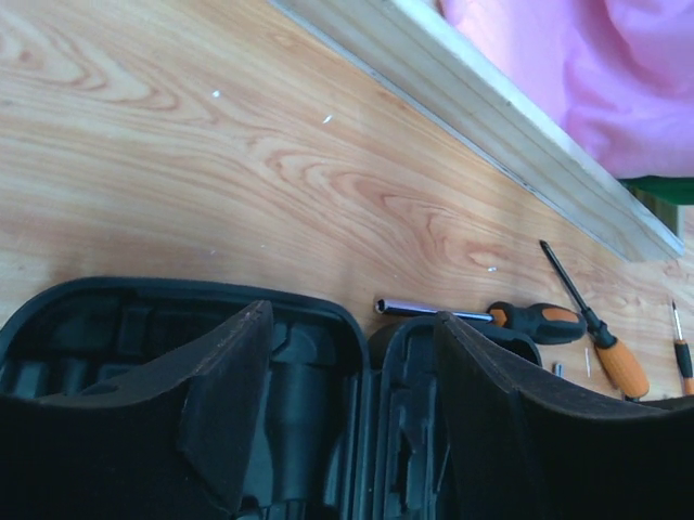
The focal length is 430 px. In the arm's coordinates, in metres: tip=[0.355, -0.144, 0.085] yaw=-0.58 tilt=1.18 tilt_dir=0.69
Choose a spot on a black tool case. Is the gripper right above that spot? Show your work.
Black tool case: at (350, 444)
Going straight down, the gripper lands at: (265, 325)
Offset right in the picture ≈ 0.034 m
Offset up in the picture ≈ -0.054 m
Picture right, in the arm's axes = (cos(yaw), sin(yaw)) = (cos(-0.58), sin(-0.58)) = (0.836, -0.548)
Picture up, in the arm's axes = (-sin(yaw), cos(yaw)) = (0.548, 0.836)
Move = offset right × picture right + offset up × picture up = 0.034 × (0.836, -0.548) + (-0.054) × (0.548, 0.836) = (-0.001, -0.064) m
Goal = tip + move = (0.355, -0.144) + (-0.001, -0.064) = (0.354, -0.208) m
Distance to move = √((-0.001)² + (-0.064)²) = 0.064 m
Lined up (within 0.02 m)? 0.064 ≥ 0.02, so no
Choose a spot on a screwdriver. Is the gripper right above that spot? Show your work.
Screwdriver: at (620, 362)
Going straight down, the gripper lands at: (265, 325)
Offset right in the picture ≈ 0.339 m
Offset up in the picture ≈ -0.014 m
Picture right, in the arm's axes = (cos(yaw), sin(yaw)) = (cos(-0.58), sin(-0.58)) = (0.836, -0.548)
Picture up, in the arm's axes = (-sin(yaw), cos(yaw)) = (0.548, 0.836)
Move = offset right × picture right + offset up × picture up = 0.339 × (0.836, -0.548) + (-0.014) × (0.548, 0.836) = (0.276, -0.197) m
Goal = tip + move = (0.355, -0.144) + (0.276, -0.197) = (0.631, -0.341) m
Distance to move = √(0.276² + (-0.197)²) = 0.339 m
Lined up (within 0.02 m)? 0.339 ≥ 0.02, so no
